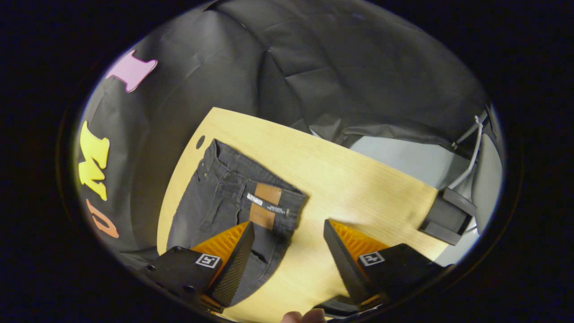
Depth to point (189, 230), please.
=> About 24.8 centimeters
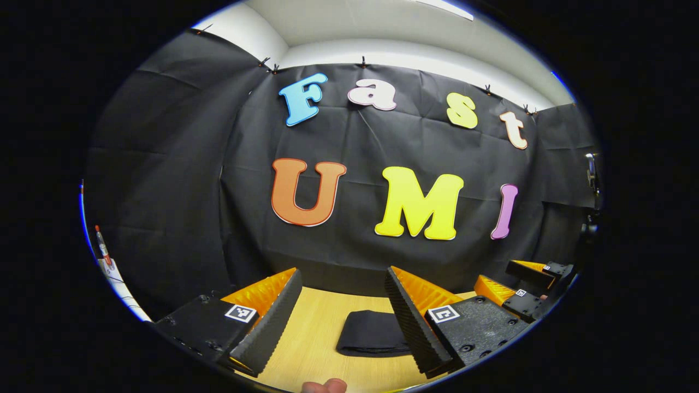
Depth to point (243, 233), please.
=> About 69.6 centimeters
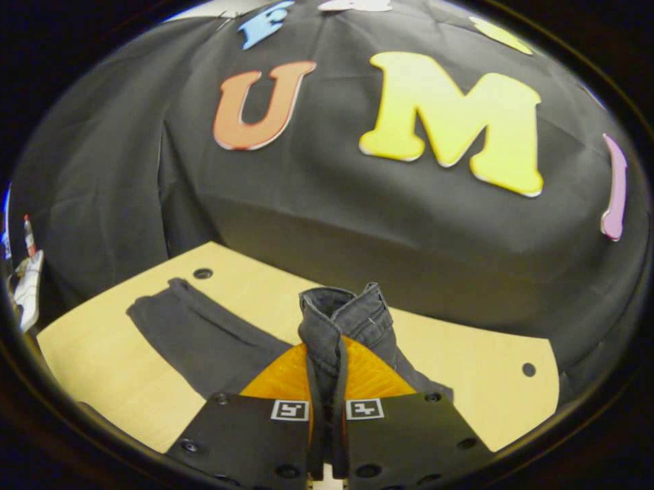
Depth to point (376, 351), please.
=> About 14.6 centimeters
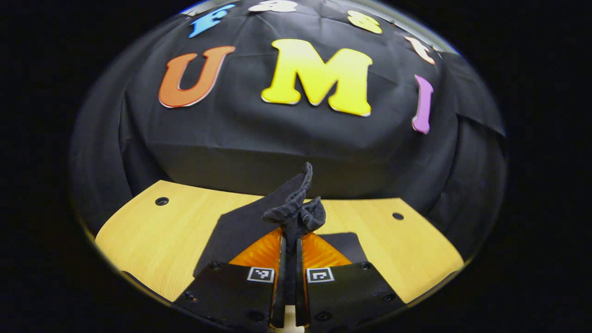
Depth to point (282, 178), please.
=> About 48.2 centimeters
